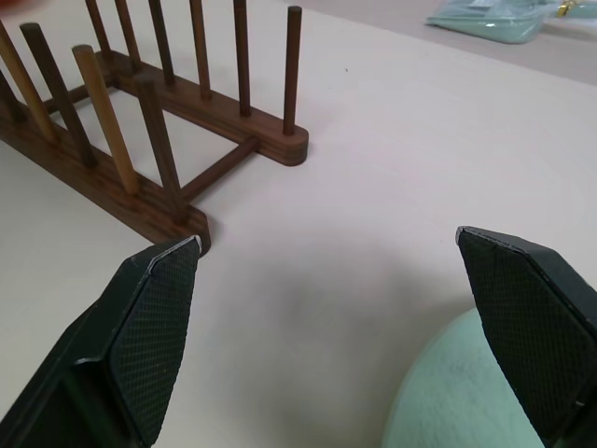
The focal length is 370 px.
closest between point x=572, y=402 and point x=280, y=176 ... point x=572, y=402
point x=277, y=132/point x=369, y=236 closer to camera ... point x=369, y=236
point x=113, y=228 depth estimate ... 208 mm
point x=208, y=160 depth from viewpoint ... 249 mm
